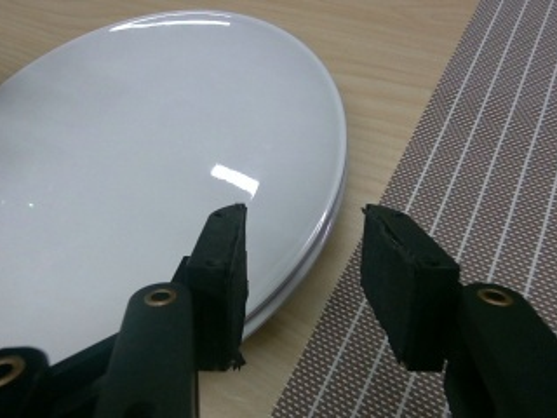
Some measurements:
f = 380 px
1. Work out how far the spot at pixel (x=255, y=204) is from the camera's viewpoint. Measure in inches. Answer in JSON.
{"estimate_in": 7.0}
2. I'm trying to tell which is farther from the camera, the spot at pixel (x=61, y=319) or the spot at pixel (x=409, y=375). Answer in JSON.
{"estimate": "spot at pixel (x=61, y=319)"}
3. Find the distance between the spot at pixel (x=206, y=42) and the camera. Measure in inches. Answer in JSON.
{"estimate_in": 8.5}
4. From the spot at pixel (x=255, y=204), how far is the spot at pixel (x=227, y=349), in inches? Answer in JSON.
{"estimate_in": 4.2}
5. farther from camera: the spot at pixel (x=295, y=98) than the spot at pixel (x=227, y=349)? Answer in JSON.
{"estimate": true}
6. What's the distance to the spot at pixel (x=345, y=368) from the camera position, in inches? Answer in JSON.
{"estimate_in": 5.4}
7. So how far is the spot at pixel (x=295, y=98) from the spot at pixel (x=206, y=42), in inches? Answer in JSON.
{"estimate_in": 2.8}
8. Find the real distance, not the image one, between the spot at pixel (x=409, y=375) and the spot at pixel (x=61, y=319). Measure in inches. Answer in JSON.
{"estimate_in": 5.6}
